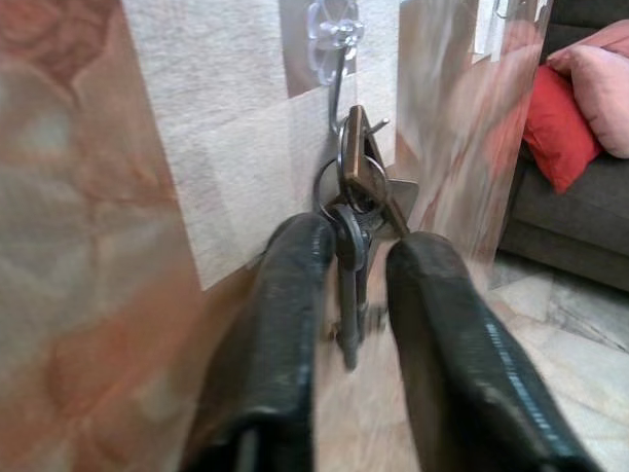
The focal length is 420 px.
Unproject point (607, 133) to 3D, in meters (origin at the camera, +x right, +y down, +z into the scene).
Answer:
(0.772, -0.271, 1.094)

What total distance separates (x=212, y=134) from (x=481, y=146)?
0.930 ft

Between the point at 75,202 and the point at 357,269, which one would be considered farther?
the point at 357,269

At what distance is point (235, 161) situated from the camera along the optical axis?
3.43 inches

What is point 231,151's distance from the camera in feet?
0.281

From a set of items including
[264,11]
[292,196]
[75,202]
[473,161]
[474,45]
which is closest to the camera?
[75,202]

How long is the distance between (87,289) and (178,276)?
0.71 inches

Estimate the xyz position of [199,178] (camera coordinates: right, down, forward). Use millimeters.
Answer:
(-22, -11, 80)

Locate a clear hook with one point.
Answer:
(335, 48)

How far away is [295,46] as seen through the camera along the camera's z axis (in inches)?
3.69

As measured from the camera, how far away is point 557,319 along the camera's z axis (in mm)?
1225

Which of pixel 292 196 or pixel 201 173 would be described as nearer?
pixel 201 173

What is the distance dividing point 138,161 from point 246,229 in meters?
0.031

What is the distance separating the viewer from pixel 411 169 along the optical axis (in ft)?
0.598

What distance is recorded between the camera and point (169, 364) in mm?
85

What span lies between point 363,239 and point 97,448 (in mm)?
75

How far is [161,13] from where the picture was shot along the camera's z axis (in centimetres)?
6.6

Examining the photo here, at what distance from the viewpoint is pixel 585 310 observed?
1254mm
